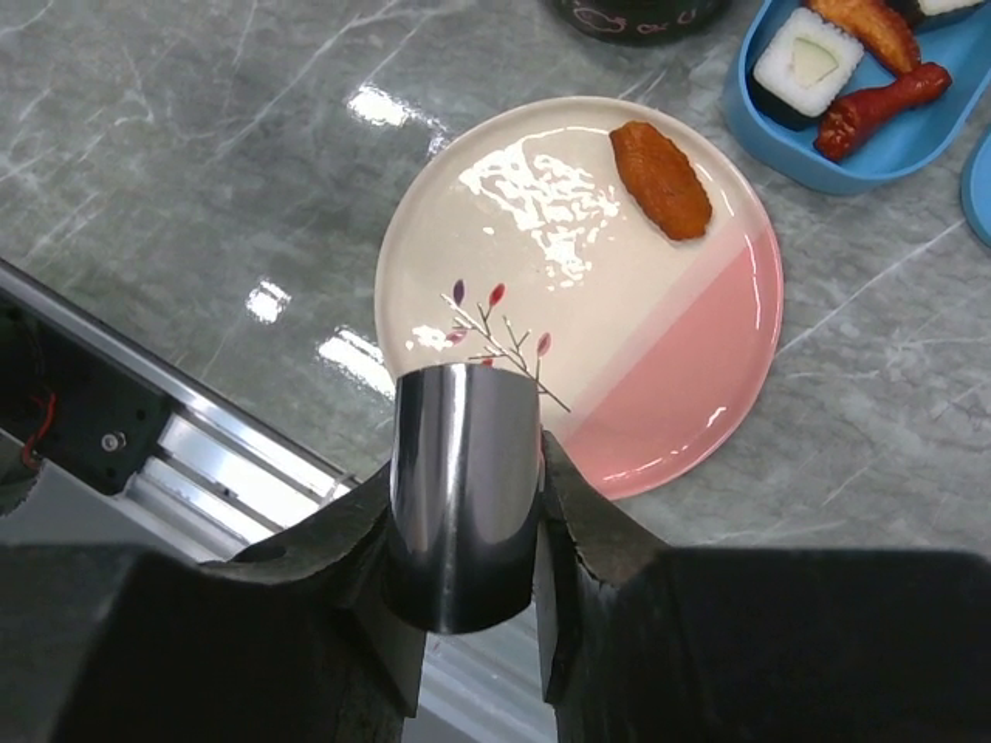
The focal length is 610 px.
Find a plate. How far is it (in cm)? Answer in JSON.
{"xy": [521, 259], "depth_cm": 32.2}
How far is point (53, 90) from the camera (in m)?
0.353
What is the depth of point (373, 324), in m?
0.341
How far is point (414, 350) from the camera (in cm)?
33.1
